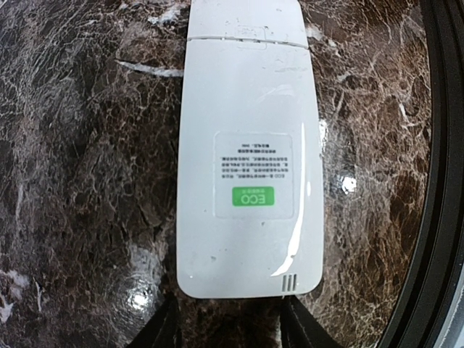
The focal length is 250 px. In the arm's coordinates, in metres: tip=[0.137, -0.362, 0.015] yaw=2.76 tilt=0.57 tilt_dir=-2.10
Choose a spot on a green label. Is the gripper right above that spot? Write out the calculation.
Green label: pixel (243, 196)
Spot straight below the gripper: (230, 302)
Offset right in the image ≈ 0.004 m
Offset up in the image ≈ 0.045 m
Image right, in the arm's axes = (cos(yaw), sin(yaw)) = (cos(2.76), sin(2.76)) = (-0.928, 0.372)
Image up, in the arm's axes = (-sin(yaw), cos(yaw)) = (-0.372, -0.928)
Move = offset right * image right + offset up * image up = 0.004 * (-0.928, 0.372) + 0.045 * (-0.372, -0.928) = (-0.020, -0.040) m
Goal = tip + move = (0.137, -0.362) + (-0.020, -0.040) = (0.117, -0.402) m
Length of the move = sqrt((-0.020)^2 + (-0.040)^2) = 0.045 m
Lined up (within 0.02 m)? 0.045 >= 0.02, so no
